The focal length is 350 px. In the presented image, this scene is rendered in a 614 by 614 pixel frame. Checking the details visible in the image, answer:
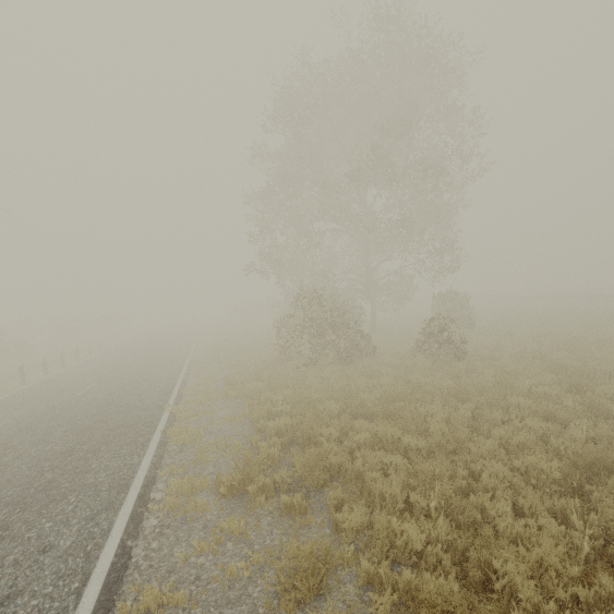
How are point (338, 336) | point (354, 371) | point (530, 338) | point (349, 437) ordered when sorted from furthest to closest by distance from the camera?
point (530, 338) > point (338, 336) > point (354, 371) > point (349, 437)

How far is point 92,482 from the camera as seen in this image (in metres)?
6.56

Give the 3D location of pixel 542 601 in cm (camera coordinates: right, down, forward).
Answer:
(231, 288, 325)

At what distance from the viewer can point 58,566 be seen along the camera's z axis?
4.43 metres

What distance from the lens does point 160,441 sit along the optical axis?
8.52 metres

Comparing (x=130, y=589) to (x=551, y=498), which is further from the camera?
(x=551, y=498)

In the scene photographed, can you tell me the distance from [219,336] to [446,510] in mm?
30028

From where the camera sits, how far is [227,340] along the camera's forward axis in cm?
2405

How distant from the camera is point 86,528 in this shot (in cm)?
519

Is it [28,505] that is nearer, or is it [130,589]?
[130,589]

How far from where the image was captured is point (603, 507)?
4.59m

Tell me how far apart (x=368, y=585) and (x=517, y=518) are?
238cm

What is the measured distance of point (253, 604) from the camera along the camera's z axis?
378 centimetres

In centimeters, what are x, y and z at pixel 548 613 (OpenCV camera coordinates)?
(234, 298, 322)

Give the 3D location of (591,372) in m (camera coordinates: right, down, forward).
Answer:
(9.11, 2.11, 10.84)

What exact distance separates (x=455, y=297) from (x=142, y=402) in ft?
60.8

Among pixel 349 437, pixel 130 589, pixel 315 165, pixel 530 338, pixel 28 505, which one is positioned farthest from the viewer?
pixel 315 165

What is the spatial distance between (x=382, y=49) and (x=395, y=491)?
2506 centimetres

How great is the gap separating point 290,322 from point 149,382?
6.59 metres

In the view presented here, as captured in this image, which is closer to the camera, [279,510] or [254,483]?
[279,510]

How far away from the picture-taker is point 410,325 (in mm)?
27120

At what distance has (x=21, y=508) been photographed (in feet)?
19.1
